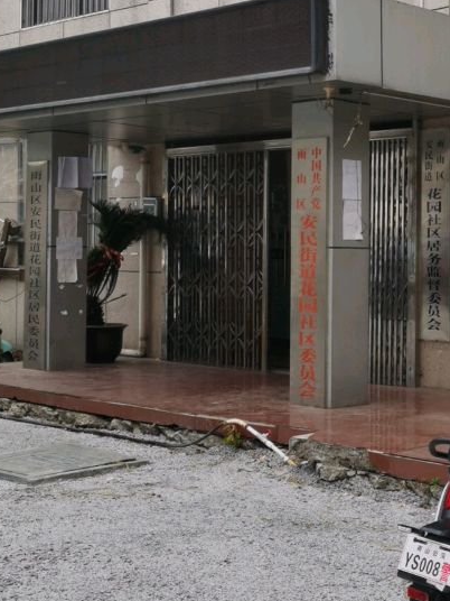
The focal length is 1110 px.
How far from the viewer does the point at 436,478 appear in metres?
6.98

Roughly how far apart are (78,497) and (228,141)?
6.06 meters

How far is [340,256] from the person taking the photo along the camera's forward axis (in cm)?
901

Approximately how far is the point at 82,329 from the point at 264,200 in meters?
2.45

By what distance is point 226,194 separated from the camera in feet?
40.1

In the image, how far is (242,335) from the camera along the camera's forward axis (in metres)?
12.2

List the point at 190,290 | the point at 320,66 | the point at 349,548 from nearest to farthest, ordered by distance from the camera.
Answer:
the point at 349,548 → the point at 320,66 → the point at 190,290

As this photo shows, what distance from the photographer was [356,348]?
30.2 feet

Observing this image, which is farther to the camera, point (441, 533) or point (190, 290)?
point (190, 290)

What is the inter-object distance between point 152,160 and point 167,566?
8.28 metres

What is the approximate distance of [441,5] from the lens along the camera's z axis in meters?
10.0

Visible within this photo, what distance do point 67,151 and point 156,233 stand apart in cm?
157

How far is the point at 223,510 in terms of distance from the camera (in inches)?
258

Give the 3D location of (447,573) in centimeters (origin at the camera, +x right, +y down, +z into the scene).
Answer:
(73, 89, 366)

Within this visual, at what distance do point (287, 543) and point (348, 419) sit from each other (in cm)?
284

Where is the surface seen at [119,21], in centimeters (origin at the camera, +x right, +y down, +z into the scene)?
(-129, -341, 1352)

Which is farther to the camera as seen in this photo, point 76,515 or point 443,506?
point 76,515

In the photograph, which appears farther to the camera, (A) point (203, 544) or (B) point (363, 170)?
(B) point (363, 170)

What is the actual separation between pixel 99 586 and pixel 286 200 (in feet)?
23.5

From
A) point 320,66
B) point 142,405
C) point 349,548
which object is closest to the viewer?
point 349,548

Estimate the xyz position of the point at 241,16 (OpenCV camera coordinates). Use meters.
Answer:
(0.12, -2.20, 8.49)

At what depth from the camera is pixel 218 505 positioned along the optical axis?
6683 millimetres

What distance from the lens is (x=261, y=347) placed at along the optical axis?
39.0 feet
